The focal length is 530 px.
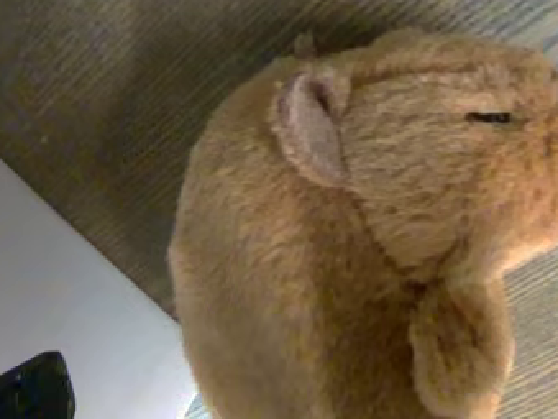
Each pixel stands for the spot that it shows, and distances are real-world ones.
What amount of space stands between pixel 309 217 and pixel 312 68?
27 millimetres

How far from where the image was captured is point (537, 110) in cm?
8.9

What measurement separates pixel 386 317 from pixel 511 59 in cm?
5.2

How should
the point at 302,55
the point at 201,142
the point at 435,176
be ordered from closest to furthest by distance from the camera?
the point at 435,176, the point at 201,142, the point at 302,55

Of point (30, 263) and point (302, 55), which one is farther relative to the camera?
point (30, 263)

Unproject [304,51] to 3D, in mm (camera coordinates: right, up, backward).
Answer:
(8, 45, -150)

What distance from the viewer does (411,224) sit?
9.3cm

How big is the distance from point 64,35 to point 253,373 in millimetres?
121

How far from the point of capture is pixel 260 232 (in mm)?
101

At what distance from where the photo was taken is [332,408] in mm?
101

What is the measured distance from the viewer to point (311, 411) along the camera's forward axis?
103 mm

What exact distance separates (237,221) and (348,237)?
0.022 metres

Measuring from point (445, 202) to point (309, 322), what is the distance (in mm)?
34

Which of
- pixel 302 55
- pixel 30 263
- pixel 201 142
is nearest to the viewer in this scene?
pixel 201 142

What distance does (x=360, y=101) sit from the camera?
0.307 feet

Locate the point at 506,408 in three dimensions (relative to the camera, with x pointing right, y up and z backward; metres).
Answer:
(0.079, -0.069, -0.180)

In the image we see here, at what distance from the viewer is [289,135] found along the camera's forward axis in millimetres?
92

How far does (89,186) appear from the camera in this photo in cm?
18.7

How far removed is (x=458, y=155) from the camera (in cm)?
8.9

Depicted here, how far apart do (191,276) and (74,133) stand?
9.2 cm

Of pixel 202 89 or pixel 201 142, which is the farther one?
pixel 202 89

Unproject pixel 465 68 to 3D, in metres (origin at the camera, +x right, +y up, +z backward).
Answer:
(0.033, 0.025, -0.091)

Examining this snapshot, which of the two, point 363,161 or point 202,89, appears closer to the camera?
point 363,161
